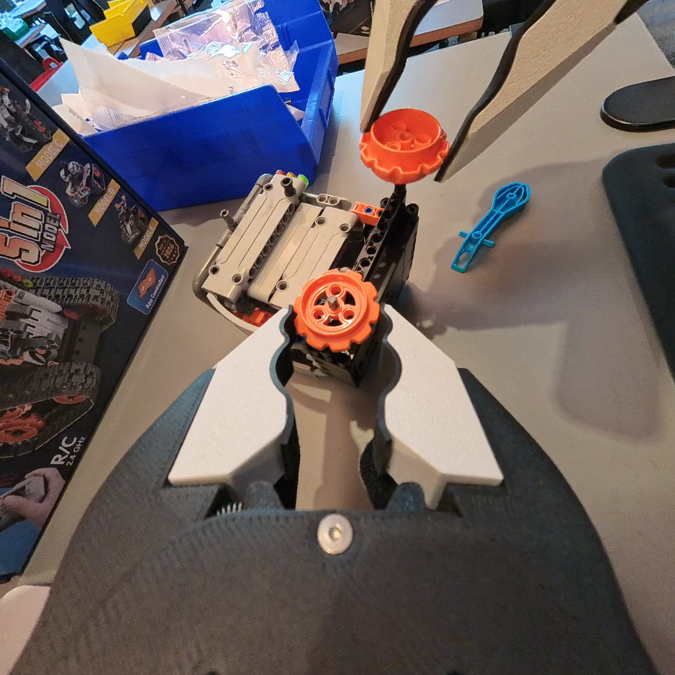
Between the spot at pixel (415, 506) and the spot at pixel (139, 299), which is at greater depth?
The spot at pixel (139, 299)
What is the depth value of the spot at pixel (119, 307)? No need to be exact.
26 centimeters
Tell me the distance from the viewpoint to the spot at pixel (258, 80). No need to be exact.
26 centimeters
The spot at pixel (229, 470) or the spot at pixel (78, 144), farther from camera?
The spot at pixel (78, 144)
